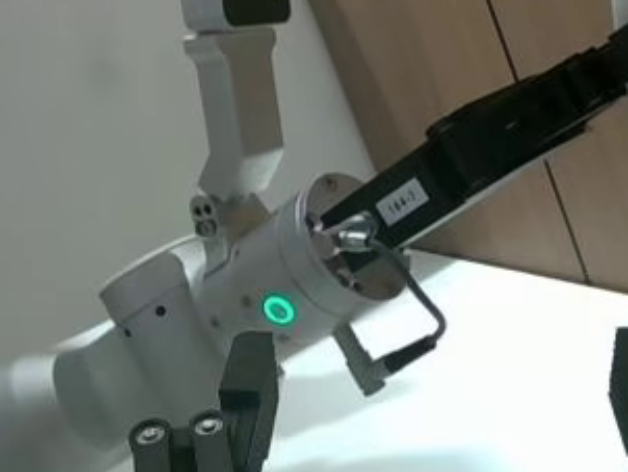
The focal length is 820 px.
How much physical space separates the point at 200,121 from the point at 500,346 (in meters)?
0.414

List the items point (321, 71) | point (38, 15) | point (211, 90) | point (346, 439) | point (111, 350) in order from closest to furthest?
point (211, 90) < point (111, 350) < point (346, 439) < point (38, 15) < point (321, 71)

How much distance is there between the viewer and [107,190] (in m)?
0.858

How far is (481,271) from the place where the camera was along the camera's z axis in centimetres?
80.7

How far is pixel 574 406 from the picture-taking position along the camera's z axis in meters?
0.545

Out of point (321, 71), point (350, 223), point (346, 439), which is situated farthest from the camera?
point (321, 71)

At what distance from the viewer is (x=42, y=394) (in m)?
0.389

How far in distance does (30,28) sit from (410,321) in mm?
466

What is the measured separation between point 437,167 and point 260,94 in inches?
4.01

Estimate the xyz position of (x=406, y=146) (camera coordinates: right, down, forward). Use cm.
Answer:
(10.2, -9.9, 89.3)

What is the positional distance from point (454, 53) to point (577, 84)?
1.638 ft

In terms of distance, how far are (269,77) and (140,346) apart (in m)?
0.136

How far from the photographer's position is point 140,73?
0.858 m

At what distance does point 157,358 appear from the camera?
0.380 metres

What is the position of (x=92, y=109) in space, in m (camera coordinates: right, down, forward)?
(-0.223, -0.130, 0.844)

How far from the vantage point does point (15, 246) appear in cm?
83.1

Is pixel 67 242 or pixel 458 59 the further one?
pixel 67 242

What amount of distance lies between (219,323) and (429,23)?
0.468m

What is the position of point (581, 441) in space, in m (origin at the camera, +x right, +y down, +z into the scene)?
(0.167, 0.129, 0.508)

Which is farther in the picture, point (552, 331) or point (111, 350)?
point (552, 331)

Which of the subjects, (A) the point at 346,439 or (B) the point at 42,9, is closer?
(A) the point at 346,439

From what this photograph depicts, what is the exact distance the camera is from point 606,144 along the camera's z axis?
1.968 ft

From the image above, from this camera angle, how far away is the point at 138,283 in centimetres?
38.2
